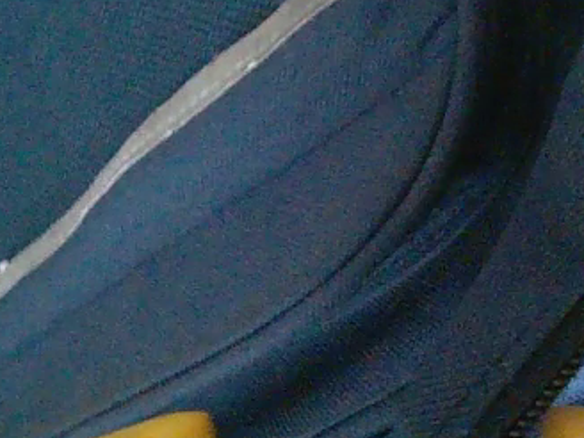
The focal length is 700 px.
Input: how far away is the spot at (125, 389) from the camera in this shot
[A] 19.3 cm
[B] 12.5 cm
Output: A
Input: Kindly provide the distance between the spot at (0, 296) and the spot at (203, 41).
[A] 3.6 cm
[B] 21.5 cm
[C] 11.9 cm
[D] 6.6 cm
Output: C
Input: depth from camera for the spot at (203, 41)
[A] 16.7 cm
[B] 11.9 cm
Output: A
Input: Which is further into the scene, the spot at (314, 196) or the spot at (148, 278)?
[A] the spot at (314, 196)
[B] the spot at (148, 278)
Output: B
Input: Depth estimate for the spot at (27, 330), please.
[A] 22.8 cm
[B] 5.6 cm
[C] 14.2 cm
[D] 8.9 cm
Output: A
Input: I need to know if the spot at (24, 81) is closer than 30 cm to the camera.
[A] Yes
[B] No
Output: A
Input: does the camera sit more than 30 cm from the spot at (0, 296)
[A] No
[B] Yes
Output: A
